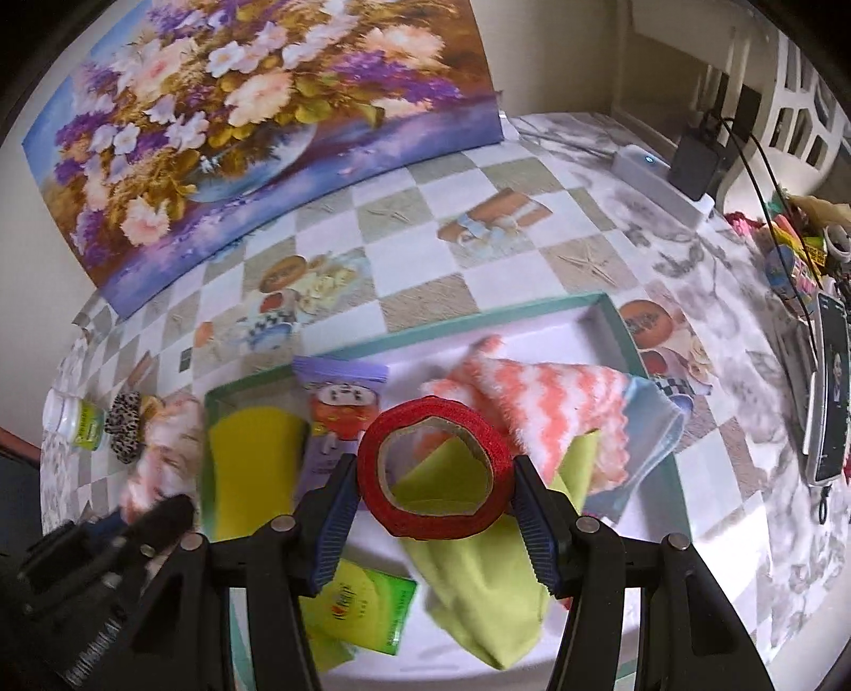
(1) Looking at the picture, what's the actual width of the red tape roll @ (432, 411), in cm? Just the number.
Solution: 5.6
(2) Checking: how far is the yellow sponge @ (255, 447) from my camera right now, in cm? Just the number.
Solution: 17.8
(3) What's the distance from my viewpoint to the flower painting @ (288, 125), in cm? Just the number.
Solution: 24.2
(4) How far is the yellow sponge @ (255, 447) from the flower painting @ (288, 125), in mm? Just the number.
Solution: 314
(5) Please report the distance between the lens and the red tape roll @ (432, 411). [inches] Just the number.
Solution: 4.7
